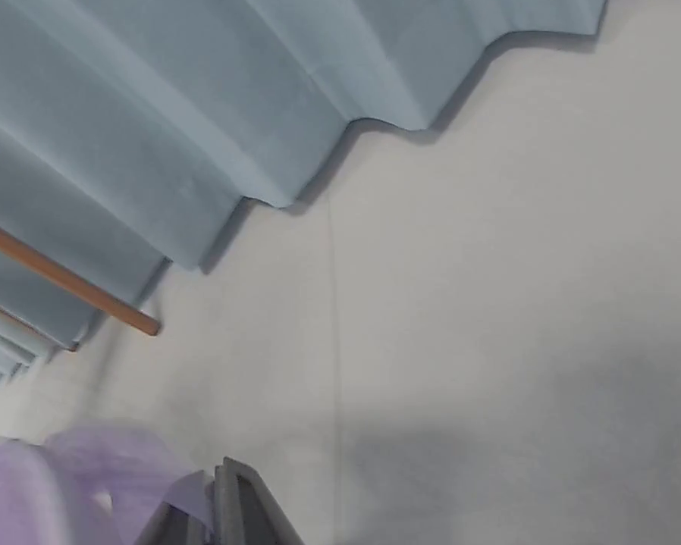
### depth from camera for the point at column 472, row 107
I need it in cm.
42.3 cm

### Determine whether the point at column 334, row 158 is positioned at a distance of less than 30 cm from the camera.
Nope

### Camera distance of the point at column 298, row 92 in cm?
43.1 cm

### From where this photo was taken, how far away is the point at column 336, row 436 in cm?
30.5 cm

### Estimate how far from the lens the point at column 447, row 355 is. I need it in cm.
29.6 cm

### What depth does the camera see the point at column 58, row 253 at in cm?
52.5 cm

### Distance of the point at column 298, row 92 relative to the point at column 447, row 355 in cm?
32.5 cm

